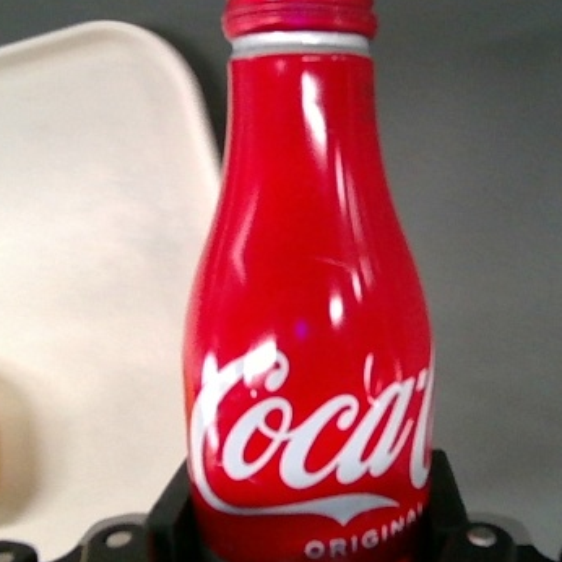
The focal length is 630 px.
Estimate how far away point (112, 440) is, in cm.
28.2
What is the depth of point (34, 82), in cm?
25.1
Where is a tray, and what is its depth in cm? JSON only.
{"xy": [21, 190], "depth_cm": 26.1}
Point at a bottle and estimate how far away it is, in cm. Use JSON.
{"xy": [306, 358], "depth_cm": 10.3}
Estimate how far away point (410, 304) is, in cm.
11.4
